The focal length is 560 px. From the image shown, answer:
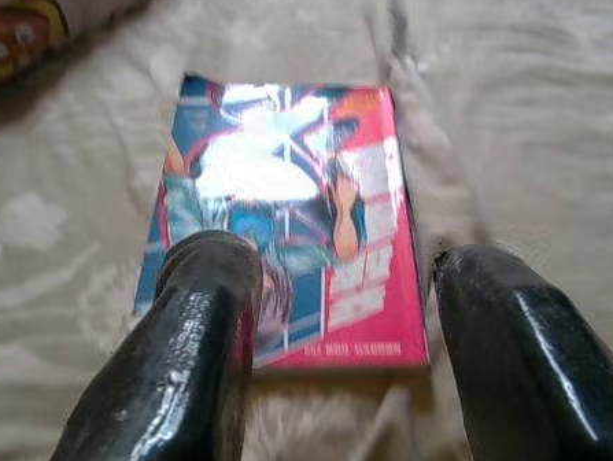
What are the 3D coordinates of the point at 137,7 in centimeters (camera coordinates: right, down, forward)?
(-11.7, -15.5, 39.1)

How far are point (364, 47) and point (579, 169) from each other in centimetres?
16.3

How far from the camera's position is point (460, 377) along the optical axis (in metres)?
0.09

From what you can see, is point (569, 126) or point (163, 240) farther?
point (569, 126)

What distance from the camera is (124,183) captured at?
296 mm

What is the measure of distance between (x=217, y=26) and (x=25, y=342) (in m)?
0.24

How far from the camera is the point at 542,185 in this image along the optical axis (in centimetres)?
31.3

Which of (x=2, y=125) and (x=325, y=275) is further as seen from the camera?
(x=2, y=125)

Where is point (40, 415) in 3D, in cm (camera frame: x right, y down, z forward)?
(-11.0, 7.6, 23.0)

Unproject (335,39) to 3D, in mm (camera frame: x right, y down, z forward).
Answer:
(20, -132, 383)

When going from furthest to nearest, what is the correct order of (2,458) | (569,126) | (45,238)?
(569,126) > (45,238) > (2,458)

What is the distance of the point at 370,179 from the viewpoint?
0.30 meters

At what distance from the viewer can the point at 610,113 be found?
357mm

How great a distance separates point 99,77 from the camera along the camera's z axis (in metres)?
0.35

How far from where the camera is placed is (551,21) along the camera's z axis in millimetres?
418

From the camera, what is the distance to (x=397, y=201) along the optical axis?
0.946 feet

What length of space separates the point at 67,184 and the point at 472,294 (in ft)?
0.86

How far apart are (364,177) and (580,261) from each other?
123 millimetres

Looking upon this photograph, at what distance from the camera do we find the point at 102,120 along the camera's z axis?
1.064 ft

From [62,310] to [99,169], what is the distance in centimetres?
8.4

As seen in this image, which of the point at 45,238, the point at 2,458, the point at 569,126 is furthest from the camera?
the point at 569,126

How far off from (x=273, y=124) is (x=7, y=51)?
0.16 m
